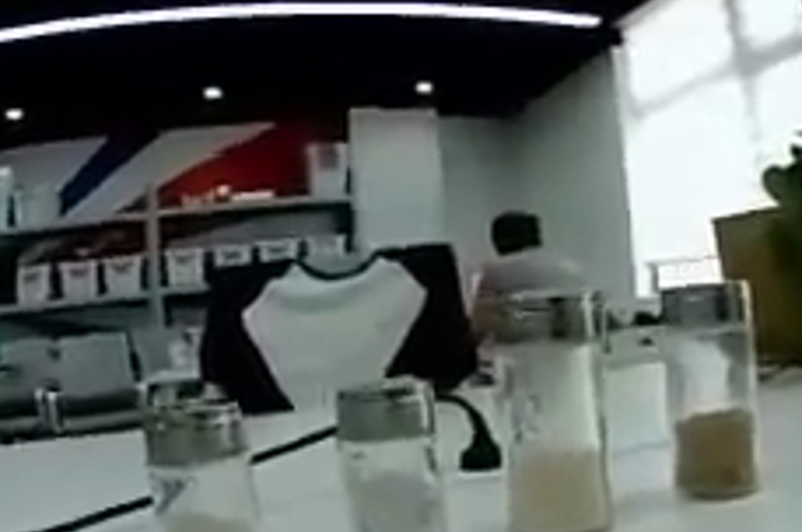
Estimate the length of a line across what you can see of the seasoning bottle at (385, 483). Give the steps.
Real size ~ 3.9 cm
Endpoints: (347, 489), (438, 477)
Size in pixels = sqrt((438 - 347)**2 + (489 - 477)**2) = 92 px
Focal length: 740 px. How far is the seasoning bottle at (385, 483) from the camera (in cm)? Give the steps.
Depth = focal length * real size / size in pixels = 740 * 3.9 / 92 = 31.4 cm
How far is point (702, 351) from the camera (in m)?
0.389
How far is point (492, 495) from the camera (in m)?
0.460
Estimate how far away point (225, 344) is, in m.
1.175
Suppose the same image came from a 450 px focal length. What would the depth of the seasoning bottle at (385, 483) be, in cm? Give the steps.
Depth = focal length * real size / size in pixels = 450 * 3.9 / 92 = 19.1 cm
